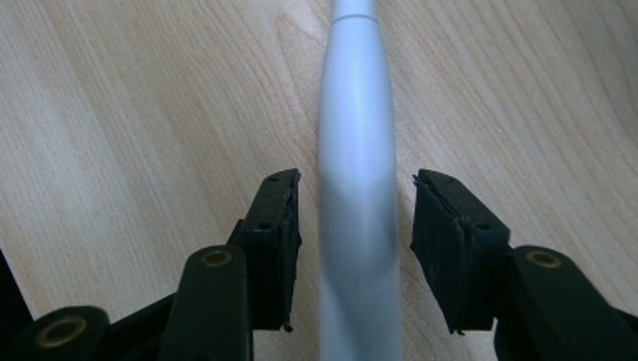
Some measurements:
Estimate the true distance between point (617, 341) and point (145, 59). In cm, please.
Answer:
The segment joining point (617, 341) and point (145, 59) has a length of 15.1 cm.
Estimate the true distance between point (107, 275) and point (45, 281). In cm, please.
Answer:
The segment joining point (107, 275) and point (45, 281) has a length of 2.3 cm.
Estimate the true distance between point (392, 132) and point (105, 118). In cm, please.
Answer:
The segment joining point (392, 132) and point (105, 118) has a length of 10.5 cm.
